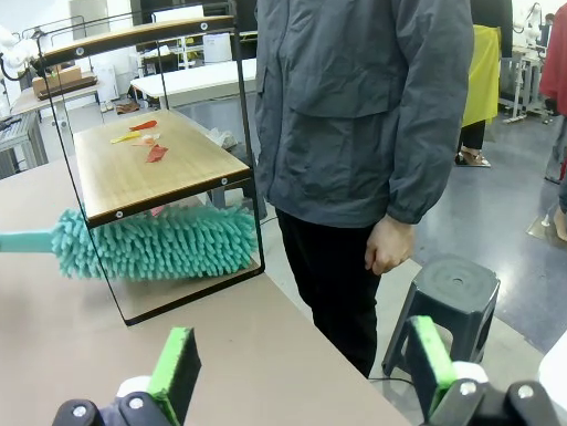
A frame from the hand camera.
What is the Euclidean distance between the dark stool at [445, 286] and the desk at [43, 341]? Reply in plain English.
The dark stool at [445, 286] and the desk at [43, 341] sit about 1078 millimeters from each other.
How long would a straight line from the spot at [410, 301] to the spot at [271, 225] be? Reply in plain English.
The 3D distance between the spot at [410, 301] and the spot at [271, 225] comes to 1301 millimeters.
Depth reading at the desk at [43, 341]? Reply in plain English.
The desk at [43, 341] is at a depth of 451 millimeters.
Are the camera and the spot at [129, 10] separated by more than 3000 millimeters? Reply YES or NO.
YES
